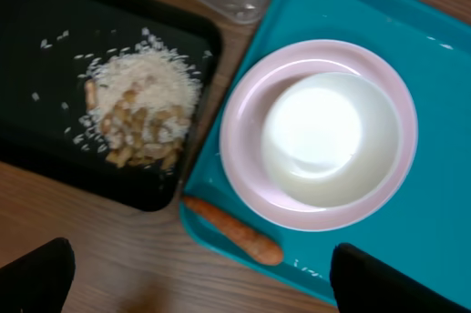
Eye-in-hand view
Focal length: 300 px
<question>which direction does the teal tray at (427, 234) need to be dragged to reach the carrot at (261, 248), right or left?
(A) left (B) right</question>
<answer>A</answer>
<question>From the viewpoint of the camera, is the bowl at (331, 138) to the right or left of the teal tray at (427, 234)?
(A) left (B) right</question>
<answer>A</answer>
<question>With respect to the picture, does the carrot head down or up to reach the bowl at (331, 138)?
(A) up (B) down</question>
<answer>A</answer>
